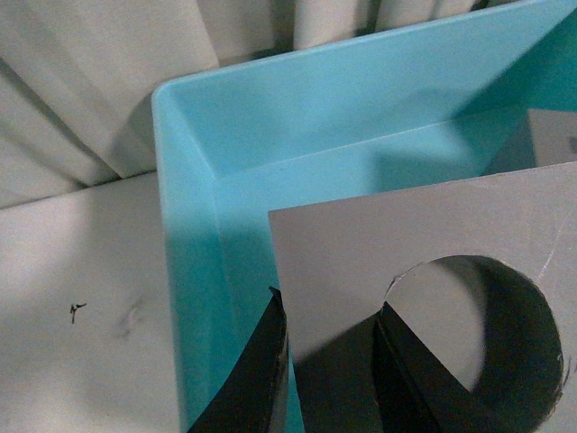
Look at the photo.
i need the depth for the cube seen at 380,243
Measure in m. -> It's about 0.091 m away.
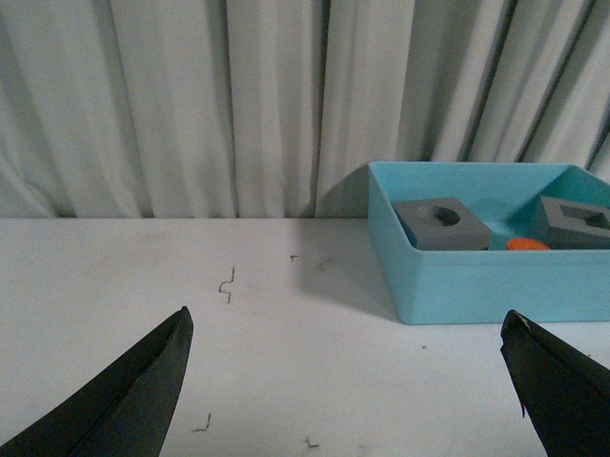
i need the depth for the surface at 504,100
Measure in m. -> It's about 0.516 m away.
